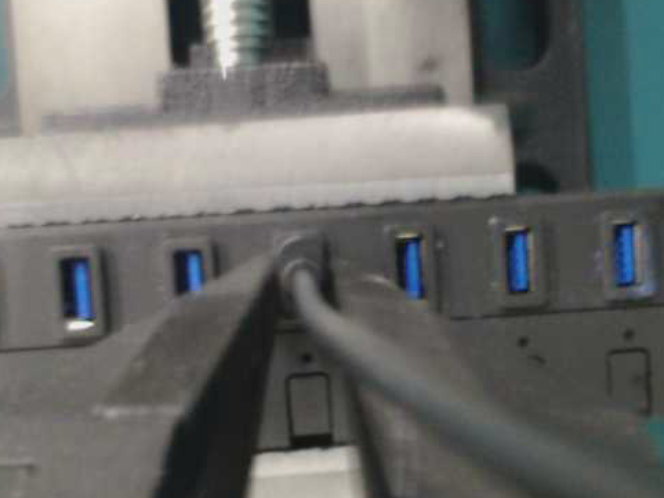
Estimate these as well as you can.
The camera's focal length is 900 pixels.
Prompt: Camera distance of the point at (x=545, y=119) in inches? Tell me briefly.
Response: Approximately 8.5 inches.

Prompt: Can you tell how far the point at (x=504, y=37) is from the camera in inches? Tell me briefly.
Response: About 9.0 inches.

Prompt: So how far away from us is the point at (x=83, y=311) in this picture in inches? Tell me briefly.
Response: About 6.6 inches from the camera.

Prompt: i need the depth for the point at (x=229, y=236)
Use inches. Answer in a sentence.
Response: I'd estimate 6.6 inches.

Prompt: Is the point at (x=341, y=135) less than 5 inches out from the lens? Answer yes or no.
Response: No

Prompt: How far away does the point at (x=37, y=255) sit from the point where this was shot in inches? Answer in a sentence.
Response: It's about 6.5 inches away.

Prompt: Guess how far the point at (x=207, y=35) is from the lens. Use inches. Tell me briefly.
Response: 7.1 inches.

